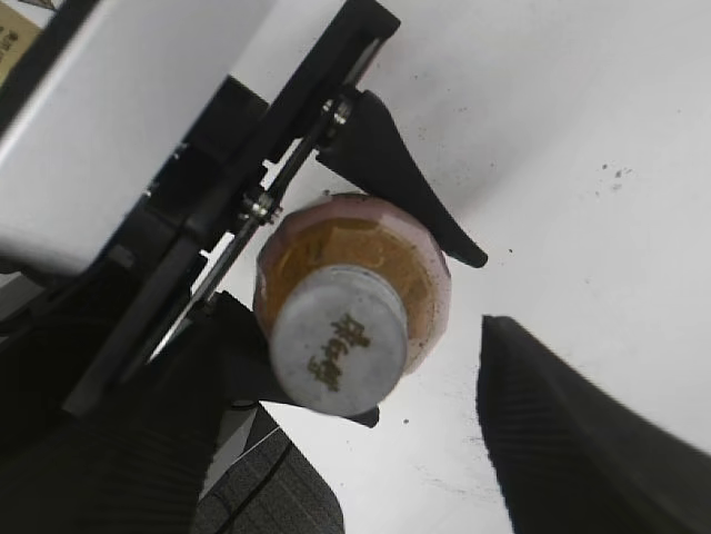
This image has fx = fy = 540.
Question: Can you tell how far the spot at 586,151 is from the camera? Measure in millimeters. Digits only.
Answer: 319

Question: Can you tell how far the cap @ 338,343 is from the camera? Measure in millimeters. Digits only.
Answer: 107

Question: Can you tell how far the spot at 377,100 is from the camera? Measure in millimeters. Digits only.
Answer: 161

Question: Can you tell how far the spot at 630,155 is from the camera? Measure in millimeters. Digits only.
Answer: 319

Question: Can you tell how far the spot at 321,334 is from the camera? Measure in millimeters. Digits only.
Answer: 107

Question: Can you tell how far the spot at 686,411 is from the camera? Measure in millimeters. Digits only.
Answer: 342

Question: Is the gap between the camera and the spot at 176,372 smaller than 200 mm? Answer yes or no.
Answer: yes

